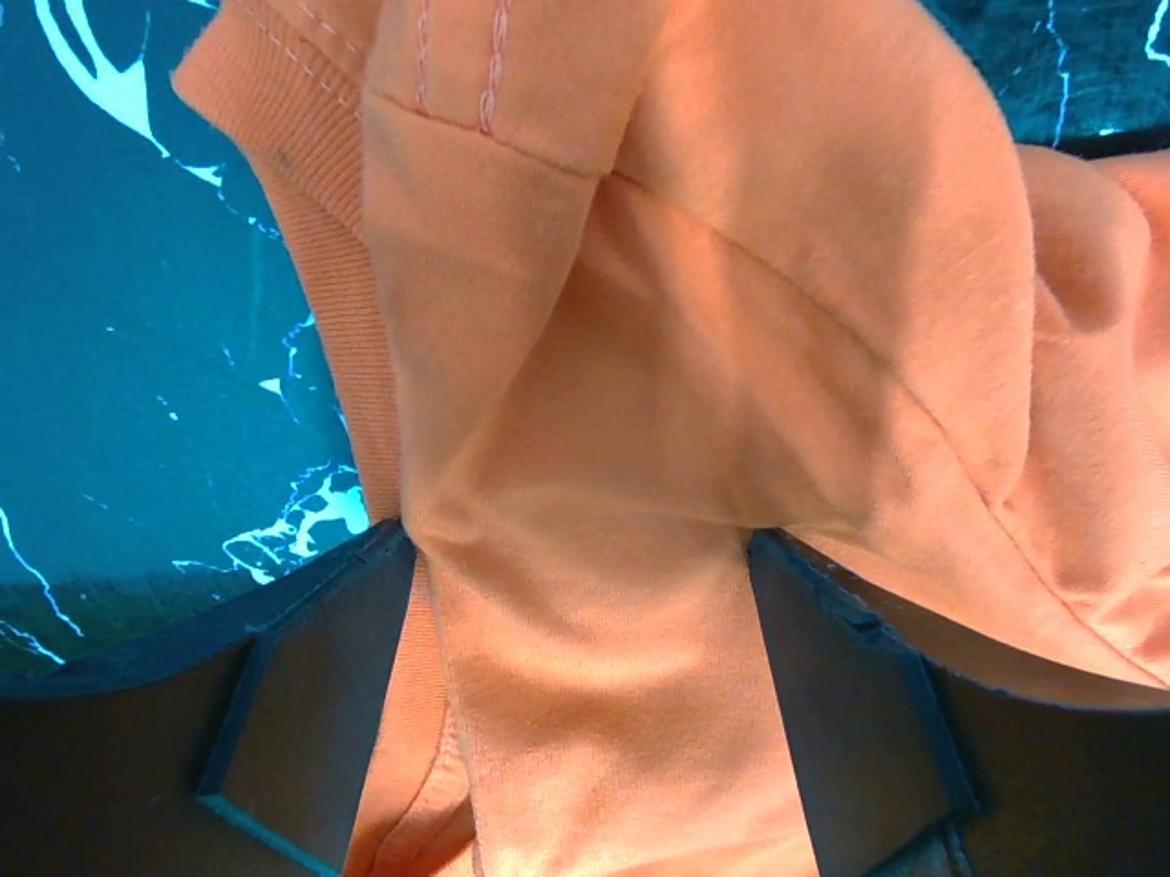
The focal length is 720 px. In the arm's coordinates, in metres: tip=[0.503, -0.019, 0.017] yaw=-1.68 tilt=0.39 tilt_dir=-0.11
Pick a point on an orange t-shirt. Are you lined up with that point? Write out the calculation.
Orange t-shirt: pixel (677, 278)
Spot straight below the gripper: (578, 537)
Gap right in the image ~ 0.015 m
Gap up in the image ~ 0.057 m
Image right, in the arm's axes = (cos(yaw), sin(yaw)) = (cos(-1.68), sin(-1.68)) = (-0.109, -0.994)
Image up, in the arm's axes = (-sin(yaw), cos(yaw)) = (0.994, -0.109)
Move = gap right * image right + gap up * image up = 0.015 * (-0.109, -0.994) + 0.057 * (0.994, -0.109) = (0.055, -0.021) m
New position = tip + move = (0.503, -0.019) + (0.055, -0.021) = (0.558, -0.040) m
Length of the move = sqrt(0.055**2 + (-0.021)**2) = 0.059 m
Lined up (within 0.02 m)? 0.059 >= 0.02, so no
